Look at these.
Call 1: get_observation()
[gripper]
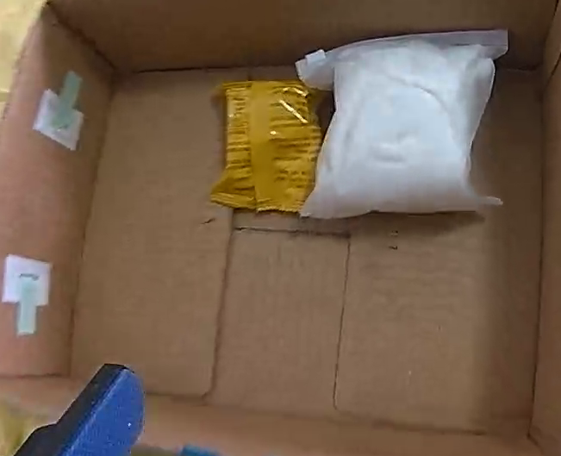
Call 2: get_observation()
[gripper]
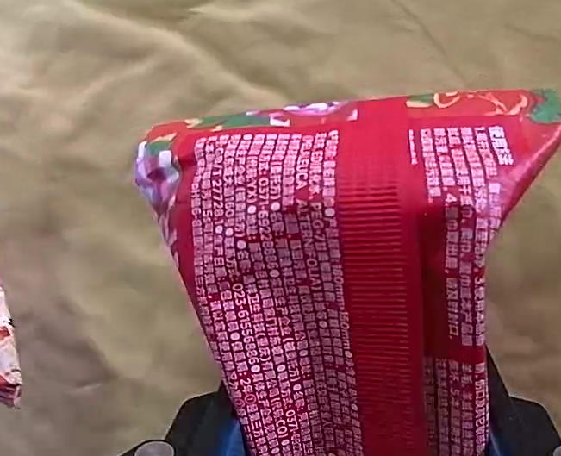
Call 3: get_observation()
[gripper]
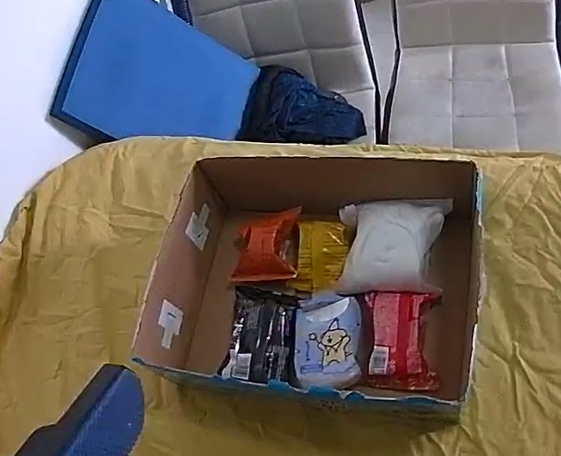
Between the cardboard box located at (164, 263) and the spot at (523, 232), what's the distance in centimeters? about 40.0 cm
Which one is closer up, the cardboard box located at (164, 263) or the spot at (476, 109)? the cardboard box located at (164, 263)
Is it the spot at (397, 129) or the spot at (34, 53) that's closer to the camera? the spot at (34, 53)
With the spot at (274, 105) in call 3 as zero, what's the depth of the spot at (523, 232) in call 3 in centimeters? about -54.2 cm
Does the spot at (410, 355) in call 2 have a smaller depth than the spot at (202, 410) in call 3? yes
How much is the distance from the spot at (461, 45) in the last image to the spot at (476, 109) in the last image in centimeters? about 21.6 cm
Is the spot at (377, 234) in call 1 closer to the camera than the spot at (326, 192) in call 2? no
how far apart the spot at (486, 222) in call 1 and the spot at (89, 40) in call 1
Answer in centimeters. about 29.5 cm
